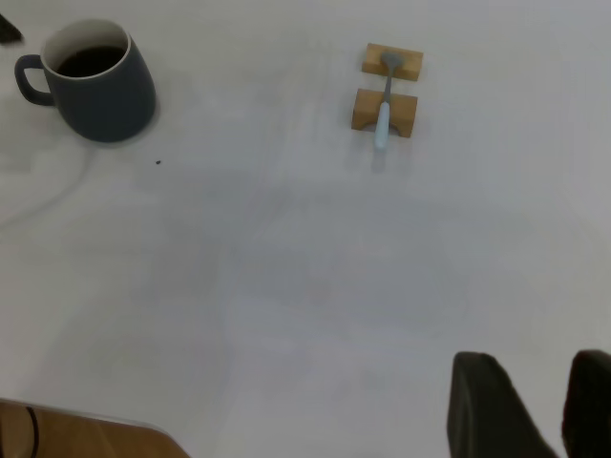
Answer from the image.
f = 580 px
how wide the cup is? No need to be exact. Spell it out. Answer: ninety-four millimetres
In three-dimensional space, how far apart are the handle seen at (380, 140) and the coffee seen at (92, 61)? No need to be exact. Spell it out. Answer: two hundred ninety-three millimetres
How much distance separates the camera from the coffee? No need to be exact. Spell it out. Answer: five hundred seventy-four millimetres
